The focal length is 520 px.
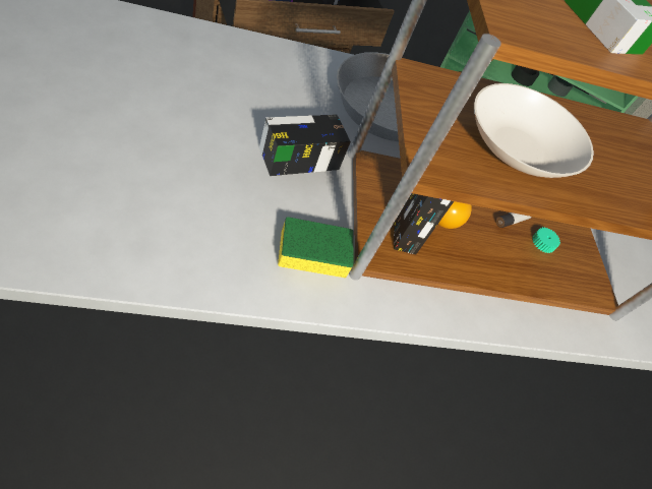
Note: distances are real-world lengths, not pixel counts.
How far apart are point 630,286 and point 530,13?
626mm

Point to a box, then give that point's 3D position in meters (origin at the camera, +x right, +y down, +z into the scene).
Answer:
(303,144), at (-0.036, -0.160, 0.833)

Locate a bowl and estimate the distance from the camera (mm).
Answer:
(532, 131), 752 mm

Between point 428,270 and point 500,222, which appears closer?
point 428,270

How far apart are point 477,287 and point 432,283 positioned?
74 mm

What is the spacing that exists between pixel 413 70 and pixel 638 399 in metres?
1.796

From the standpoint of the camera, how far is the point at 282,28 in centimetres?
160.6

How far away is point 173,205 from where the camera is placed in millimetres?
788

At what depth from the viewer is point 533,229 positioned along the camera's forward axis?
3.085 ft

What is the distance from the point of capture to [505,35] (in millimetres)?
485

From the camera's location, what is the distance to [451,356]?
1.866 m

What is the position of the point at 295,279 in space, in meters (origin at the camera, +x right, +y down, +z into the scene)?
(-0.045, 0.050, 0.771)

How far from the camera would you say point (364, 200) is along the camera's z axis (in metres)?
0.872

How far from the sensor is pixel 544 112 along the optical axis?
29.57 inches

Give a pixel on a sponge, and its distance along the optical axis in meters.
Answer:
[315,247], 0.768 meters

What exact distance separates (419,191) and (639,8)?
29.0 cm

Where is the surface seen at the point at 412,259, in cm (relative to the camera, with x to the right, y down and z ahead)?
(13.6, 2.4, 82.7)

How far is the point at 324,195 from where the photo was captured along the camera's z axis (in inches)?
34.61
